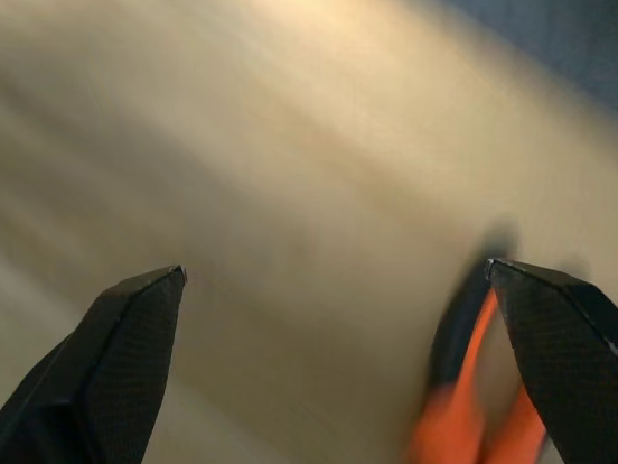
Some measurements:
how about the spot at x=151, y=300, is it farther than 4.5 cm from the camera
yes
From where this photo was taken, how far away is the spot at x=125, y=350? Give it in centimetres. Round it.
7 cm
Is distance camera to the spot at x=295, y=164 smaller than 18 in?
yes
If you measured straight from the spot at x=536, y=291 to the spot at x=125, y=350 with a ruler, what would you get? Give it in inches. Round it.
3 in
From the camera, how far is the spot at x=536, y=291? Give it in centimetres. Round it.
9 cm
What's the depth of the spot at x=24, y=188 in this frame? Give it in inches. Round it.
7 in
